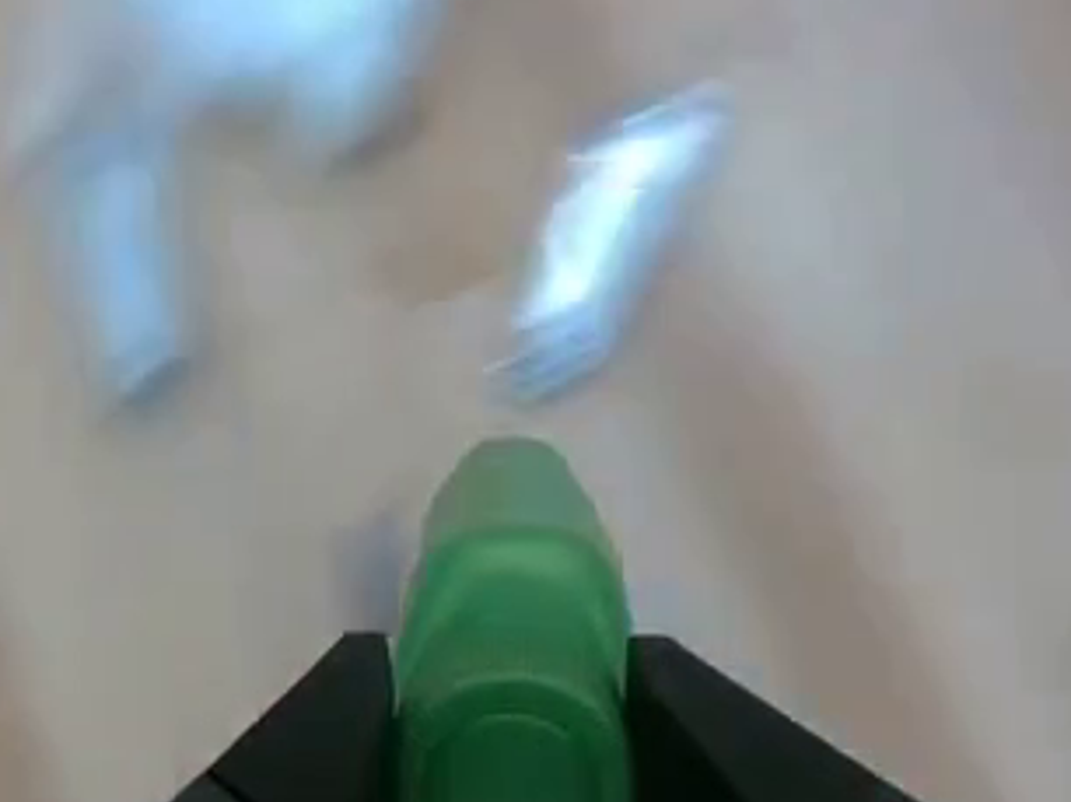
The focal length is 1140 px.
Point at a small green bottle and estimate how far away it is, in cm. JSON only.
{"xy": [519, 621], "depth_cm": 9.6}
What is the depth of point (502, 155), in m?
0.29
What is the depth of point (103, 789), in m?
0.30
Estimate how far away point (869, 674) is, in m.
0.28
